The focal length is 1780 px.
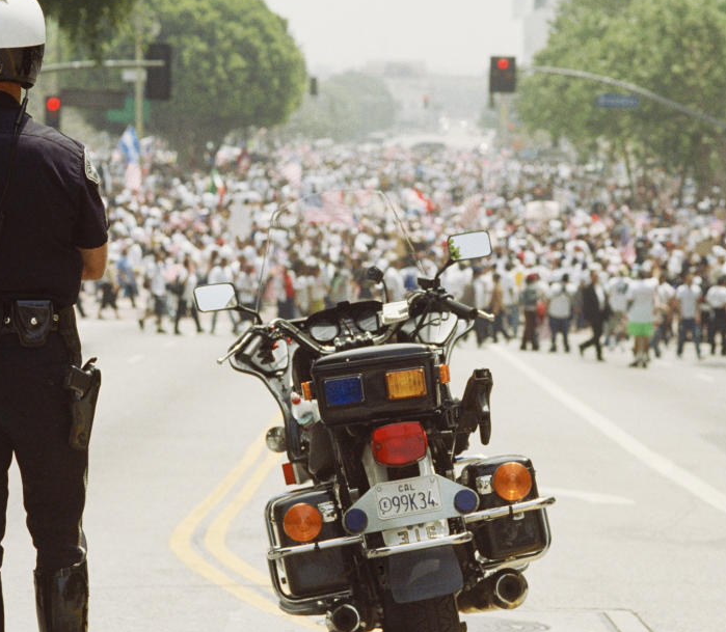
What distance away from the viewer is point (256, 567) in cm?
881

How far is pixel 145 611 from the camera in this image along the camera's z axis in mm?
7421

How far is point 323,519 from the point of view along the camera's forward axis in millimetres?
5472

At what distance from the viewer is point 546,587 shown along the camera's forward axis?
835 cm

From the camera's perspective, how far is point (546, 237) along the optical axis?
48.6 meters

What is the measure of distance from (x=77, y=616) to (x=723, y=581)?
4789mm

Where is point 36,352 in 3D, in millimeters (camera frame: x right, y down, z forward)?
(-826, 92, 4485)

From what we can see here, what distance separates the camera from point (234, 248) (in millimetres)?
37310

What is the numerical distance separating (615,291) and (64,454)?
2804 centimetres

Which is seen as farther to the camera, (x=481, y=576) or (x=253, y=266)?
(x=253, y=266)

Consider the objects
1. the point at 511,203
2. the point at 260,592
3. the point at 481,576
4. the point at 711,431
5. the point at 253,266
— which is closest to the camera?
the point at 481,576

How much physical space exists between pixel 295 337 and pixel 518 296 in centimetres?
2944

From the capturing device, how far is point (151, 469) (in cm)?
1321

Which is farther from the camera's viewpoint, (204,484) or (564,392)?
(564,392)

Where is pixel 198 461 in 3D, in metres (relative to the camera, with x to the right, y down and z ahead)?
(-1.28, 1.14, 13.87)

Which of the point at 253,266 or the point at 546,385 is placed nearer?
the point at 546,385

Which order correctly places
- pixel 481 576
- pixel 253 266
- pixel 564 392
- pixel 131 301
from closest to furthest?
pixel 481 576 < pixel 564 392 < pixel 253 266 < pixel 131 301

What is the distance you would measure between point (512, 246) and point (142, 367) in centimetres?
2010

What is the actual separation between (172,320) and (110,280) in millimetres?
1575

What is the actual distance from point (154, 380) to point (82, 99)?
16.6m

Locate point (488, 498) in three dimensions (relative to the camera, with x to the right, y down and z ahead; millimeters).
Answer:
(392, 571, 5570)

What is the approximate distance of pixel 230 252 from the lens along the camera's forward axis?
36.6 metres

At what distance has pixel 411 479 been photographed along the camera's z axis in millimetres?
5360
